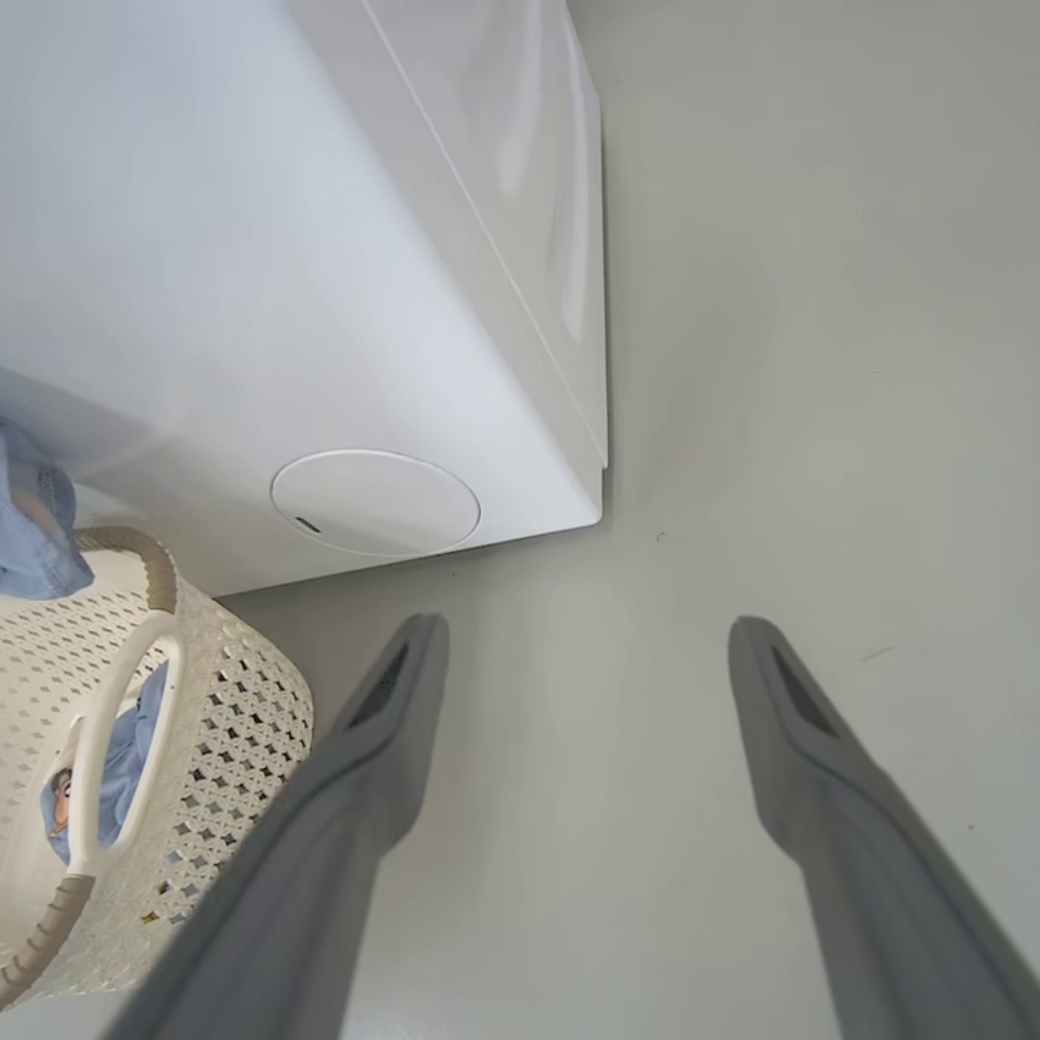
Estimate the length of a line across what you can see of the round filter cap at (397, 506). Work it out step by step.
True size ≈ 10.8 cm
Edges: (267, 494), (480, 515)
Size in pixels = √((480 - 267)² + (515 - 494)²) = 214 px
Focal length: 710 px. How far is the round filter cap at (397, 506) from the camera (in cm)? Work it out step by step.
Distance from the camera = focal length × true size / size in pixels = 710 × 10.8 / 214 = 35.8 cm
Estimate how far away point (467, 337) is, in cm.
26.6
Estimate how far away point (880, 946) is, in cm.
6.1
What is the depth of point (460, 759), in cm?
37.5
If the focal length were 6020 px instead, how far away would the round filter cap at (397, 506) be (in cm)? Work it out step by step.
Distance from the camera = focal length × true size / size in pixels = 6020 × 10.8 / 214 = 303.8 cm
